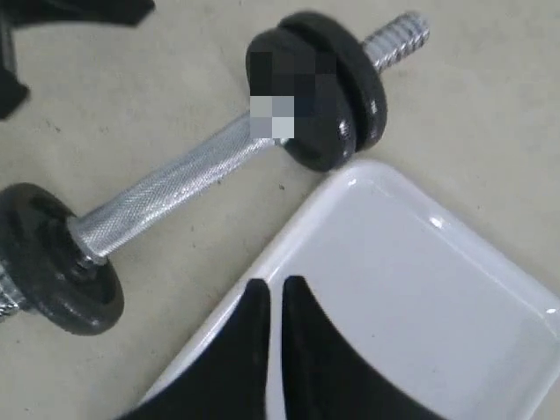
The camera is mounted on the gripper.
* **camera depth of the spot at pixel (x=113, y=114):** 28.7 cm
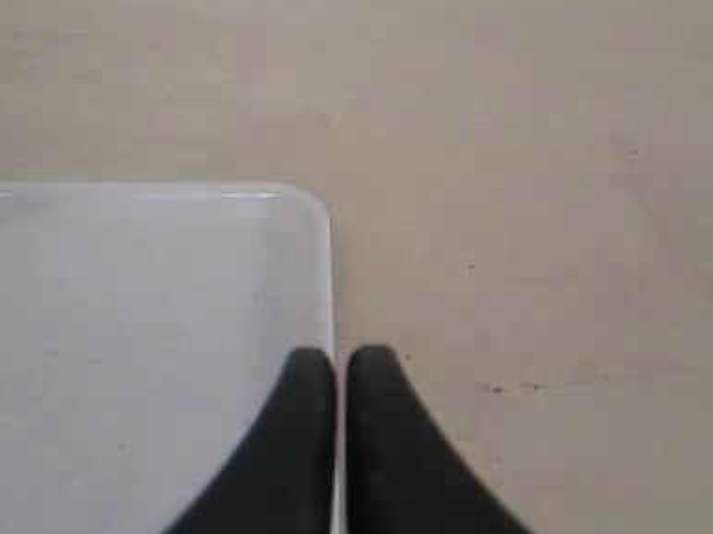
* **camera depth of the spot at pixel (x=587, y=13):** 60.1 cm
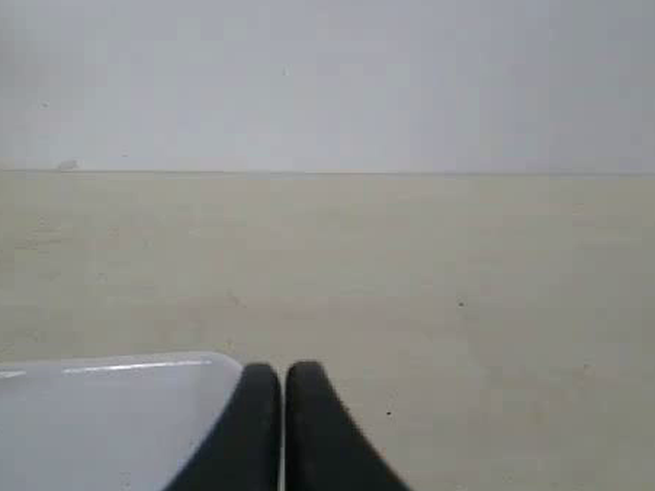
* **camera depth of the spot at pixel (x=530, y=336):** 47.0 cm
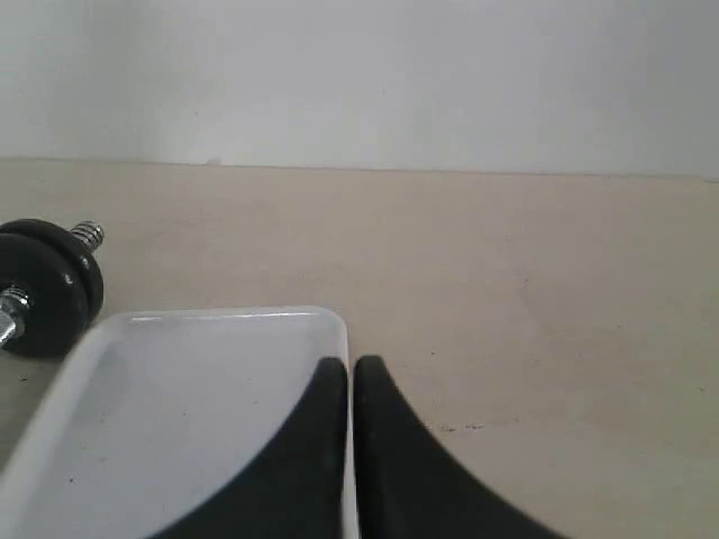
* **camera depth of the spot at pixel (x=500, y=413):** 35.8 cm
